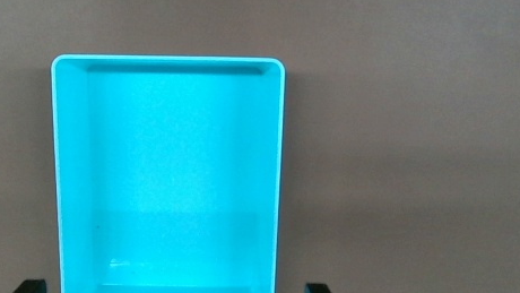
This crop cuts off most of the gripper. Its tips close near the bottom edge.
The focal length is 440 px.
[request] please estimate depth for the turquoise bin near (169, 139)
Report lengths in centimetres. Digits only.
[reply] 56.1
[request] left/right distance from the fingertips to the turquoise bin
Report lengths in centimetres. Digits only. Use signs: + is right.
[reply] -3.6
